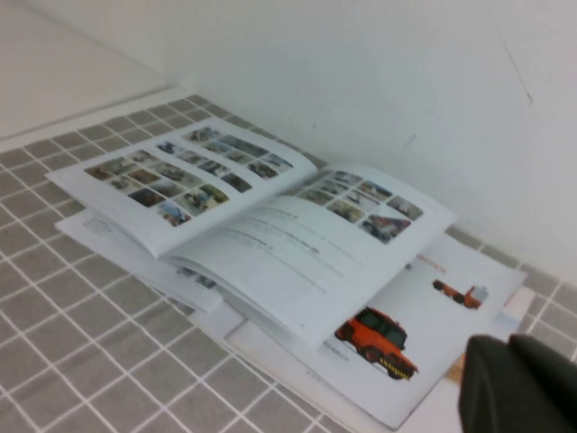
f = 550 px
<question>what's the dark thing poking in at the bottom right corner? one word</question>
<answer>Gripper</answer>
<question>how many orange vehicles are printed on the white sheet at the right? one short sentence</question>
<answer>Two orange vehicles are printed on it.</answer>
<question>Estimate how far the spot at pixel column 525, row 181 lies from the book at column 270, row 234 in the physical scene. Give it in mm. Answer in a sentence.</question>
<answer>The distance of the book at column 270, row 234 from the spot at pixel column 525, row 181 is about 291 mm.</answer>
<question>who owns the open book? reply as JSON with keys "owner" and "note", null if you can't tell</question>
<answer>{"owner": null, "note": "can't tell who owns the book from the photo"}</answer>
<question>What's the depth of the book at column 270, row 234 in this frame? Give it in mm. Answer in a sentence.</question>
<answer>Measured from the camera, the book at column 270, row 234 is 557 mm away.</answer>
